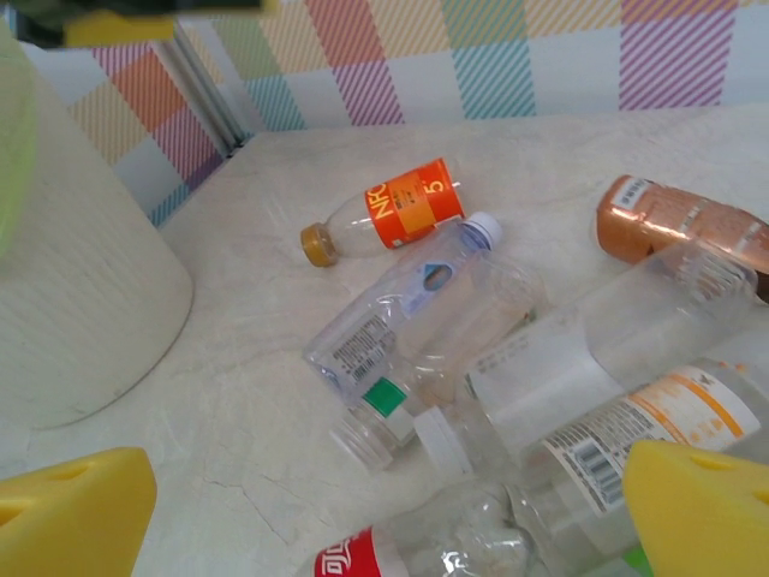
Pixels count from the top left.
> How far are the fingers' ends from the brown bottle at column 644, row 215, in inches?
11.0 inches
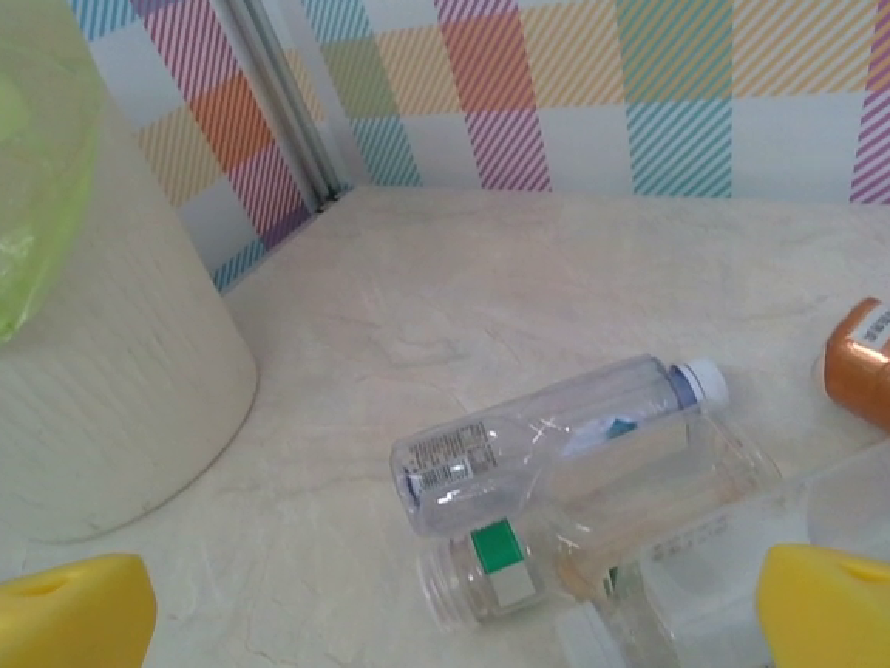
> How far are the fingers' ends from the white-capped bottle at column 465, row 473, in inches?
8.4 inches
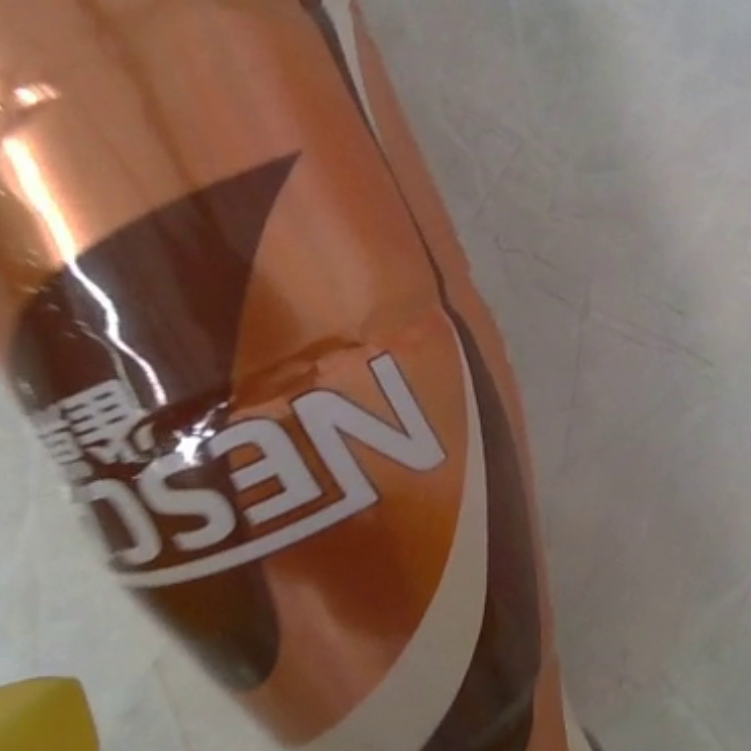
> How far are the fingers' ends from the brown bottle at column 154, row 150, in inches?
2.7 inches
